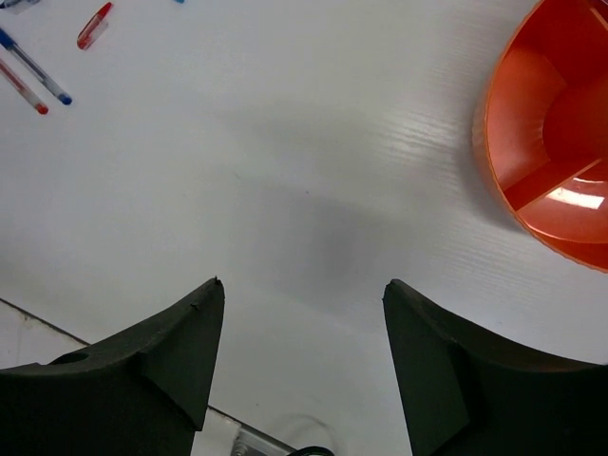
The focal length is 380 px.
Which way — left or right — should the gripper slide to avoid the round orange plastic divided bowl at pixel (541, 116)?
Left
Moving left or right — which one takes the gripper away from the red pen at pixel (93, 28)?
Right
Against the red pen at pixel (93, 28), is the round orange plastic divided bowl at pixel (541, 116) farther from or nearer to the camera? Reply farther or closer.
Closer
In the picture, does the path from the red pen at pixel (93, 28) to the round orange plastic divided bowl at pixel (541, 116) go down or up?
Down
